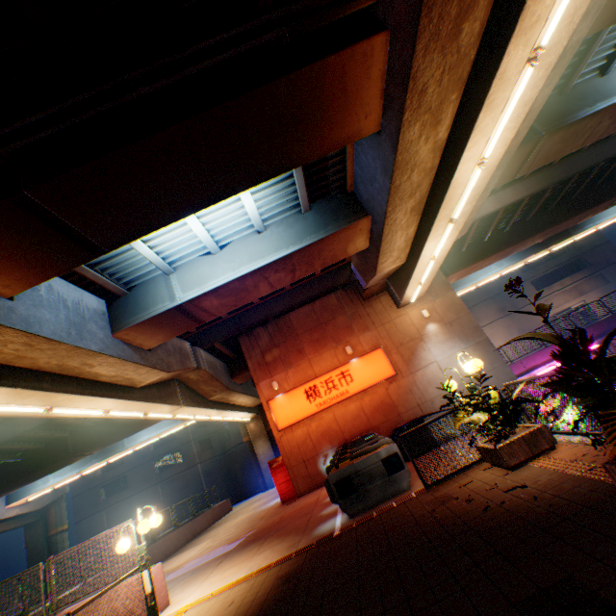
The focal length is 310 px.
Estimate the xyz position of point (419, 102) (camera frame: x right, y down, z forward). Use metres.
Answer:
(2.26, -4.18, 6.27)

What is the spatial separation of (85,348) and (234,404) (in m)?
15.9

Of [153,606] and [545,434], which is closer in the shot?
[545,434]

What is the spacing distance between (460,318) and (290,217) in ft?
36.7

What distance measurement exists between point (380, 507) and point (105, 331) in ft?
31.5

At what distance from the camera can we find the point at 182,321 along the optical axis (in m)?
11.5

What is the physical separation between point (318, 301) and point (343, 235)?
24.4 ft

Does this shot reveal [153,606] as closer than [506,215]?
Yes

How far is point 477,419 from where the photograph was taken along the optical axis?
610cm

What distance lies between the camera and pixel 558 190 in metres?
20.6

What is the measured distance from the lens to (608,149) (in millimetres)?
19234

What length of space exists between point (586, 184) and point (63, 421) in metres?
37.8

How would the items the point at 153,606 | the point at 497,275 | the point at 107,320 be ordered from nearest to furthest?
the point at 153,606 < the point at 107,320 < the point at 497,275

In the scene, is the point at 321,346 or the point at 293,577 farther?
the point at 321,346

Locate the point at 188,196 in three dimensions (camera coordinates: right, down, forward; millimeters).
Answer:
(-2688, -2494, 6910)

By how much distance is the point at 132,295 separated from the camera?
10781mm

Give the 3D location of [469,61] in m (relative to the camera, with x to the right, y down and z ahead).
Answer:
(3.10, -4.74, 5.92)

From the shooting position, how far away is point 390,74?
6133 mm

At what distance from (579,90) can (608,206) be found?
17214mm

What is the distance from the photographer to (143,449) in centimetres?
4053

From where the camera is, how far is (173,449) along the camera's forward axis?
40.0 m

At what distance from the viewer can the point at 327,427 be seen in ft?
51.2

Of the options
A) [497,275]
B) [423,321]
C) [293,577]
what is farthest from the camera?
[497,275]
